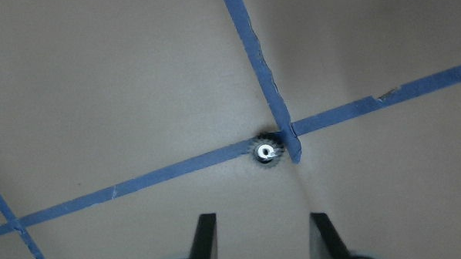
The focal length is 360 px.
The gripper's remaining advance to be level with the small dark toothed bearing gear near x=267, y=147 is 8cm.
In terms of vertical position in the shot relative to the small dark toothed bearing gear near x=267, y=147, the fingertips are further down.
